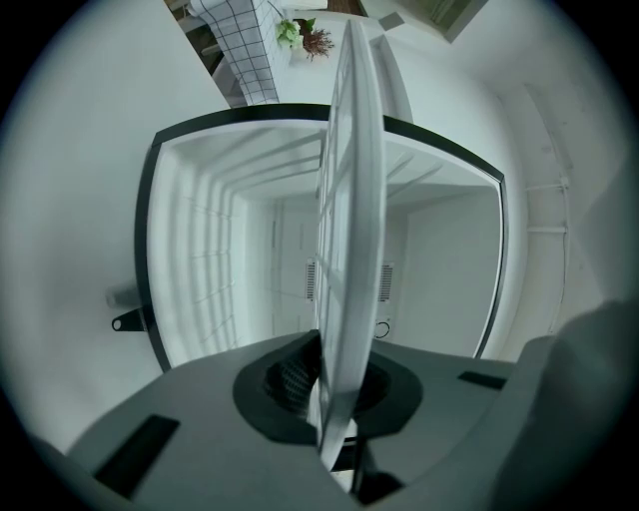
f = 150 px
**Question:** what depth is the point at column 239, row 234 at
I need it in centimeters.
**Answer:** Its depth is about 29.7 centimeters.

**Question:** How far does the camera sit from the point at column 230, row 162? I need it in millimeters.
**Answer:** The point at column 230, row 162 sits about 147 millimeters away.

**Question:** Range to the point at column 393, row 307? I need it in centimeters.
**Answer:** The depth is 34.9 centimeters.

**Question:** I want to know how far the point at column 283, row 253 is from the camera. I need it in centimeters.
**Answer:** Looks like 32.4 centimeters.

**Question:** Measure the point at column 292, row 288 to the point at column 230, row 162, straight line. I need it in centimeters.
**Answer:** Straight line: 26.6 centimeters.

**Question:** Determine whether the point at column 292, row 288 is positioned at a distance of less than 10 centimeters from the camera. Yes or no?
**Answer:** no

